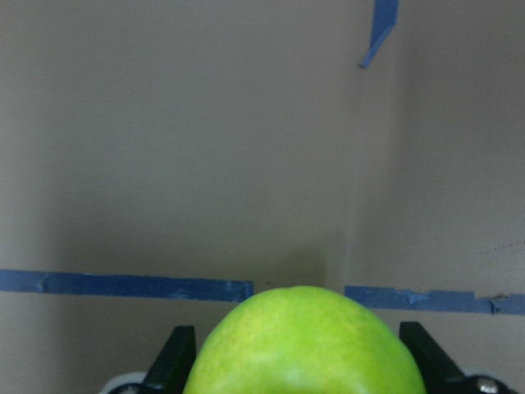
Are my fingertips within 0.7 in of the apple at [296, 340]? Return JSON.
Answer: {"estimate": false}
